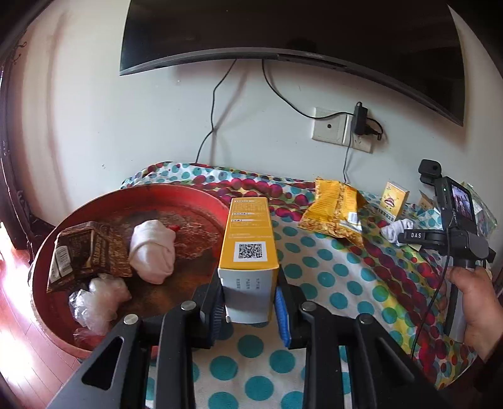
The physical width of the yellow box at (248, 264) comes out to 3.0 centimeters.
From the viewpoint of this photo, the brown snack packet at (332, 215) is 30.9 centimeters away.
